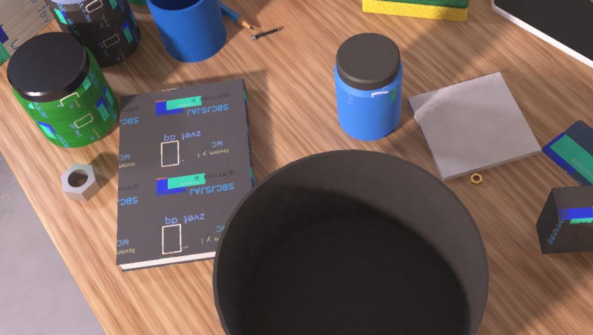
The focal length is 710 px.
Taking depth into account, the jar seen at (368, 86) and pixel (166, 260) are 9.6 in apart.
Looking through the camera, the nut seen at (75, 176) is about 27.8 in away.
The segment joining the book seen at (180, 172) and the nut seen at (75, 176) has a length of 4.3 in.
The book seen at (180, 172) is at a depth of 27.0 in.
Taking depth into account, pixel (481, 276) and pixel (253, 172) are 10.3 in apart.
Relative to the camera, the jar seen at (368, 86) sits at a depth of 24.5 in.
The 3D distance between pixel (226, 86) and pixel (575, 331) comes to 15.8 in.
